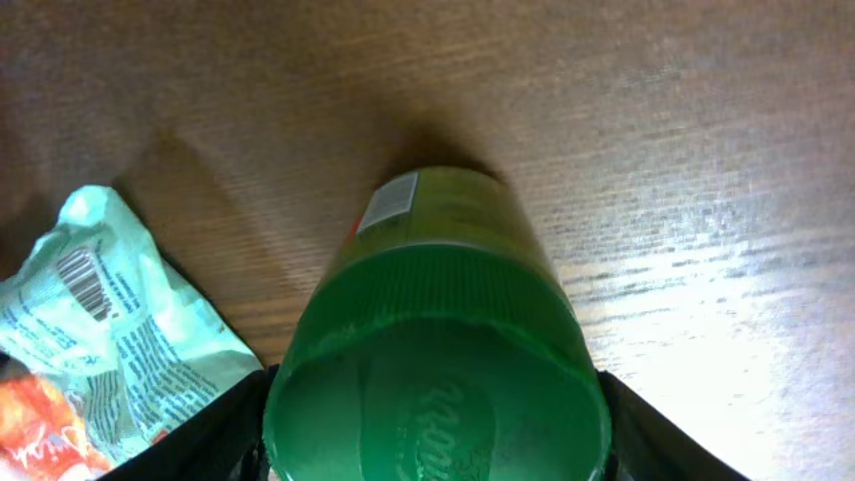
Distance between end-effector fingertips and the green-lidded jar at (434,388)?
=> The fingertips are 0.03 m from the green-lidded jar at (434,388).
